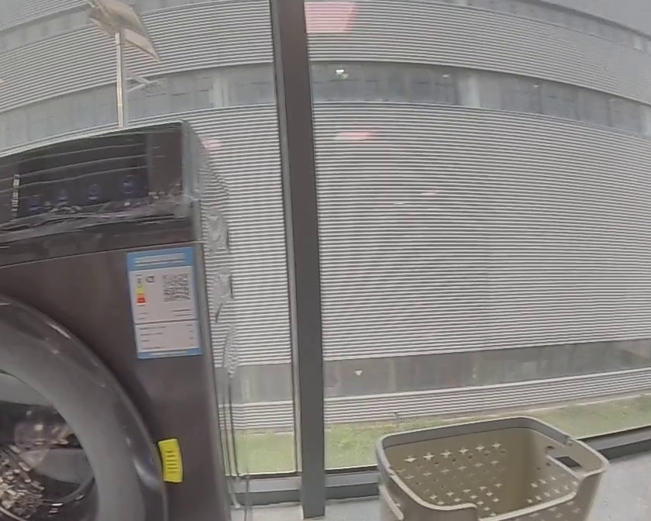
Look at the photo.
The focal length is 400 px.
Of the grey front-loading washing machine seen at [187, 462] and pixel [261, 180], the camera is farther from pixel [261, 180].
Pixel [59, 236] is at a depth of 13.9 in.
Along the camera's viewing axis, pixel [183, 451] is 14.9 in out.
